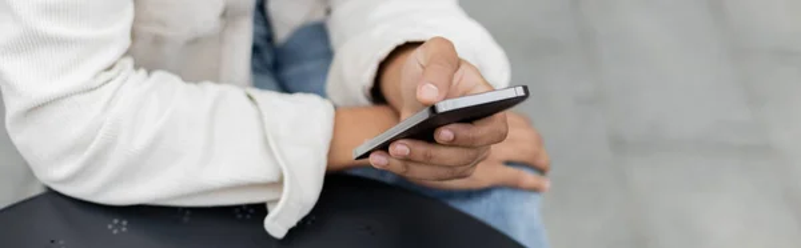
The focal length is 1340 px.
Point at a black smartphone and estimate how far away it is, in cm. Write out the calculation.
Position in the image: (446, 116)
Edges: (354, 150), (527, 88)
Span in pixels = √((527 − 354)² + (150 − 88)²) = 184 px
Actual span ≈ 13.5 cm
Distance = focal length × actual span ÷ span in pixels = 1340 × 13.5 ÷ 184 = 98.3 cm
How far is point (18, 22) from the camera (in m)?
1.04
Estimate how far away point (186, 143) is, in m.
1.11
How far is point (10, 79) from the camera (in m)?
1.05
